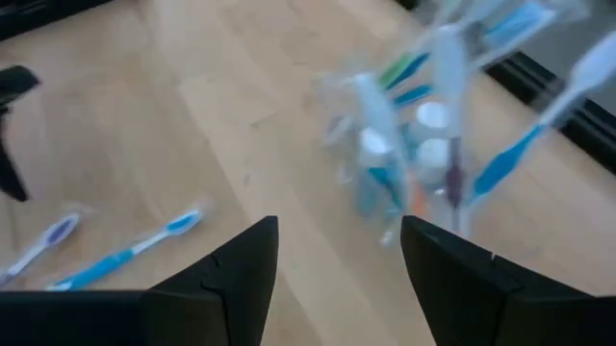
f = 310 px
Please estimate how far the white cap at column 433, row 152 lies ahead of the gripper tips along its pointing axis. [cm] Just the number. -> 8.6
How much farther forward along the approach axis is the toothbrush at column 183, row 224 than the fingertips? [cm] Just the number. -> 14.6
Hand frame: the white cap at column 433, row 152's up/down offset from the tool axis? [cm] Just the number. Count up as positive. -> 0.2
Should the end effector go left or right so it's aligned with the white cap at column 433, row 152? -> right
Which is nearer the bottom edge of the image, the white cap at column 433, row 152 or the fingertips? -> the fingertips
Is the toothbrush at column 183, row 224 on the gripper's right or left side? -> left
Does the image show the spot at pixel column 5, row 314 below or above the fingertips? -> below
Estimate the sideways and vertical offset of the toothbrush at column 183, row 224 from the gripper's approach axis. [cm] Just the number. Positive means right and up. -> [-12.3, -8.3]
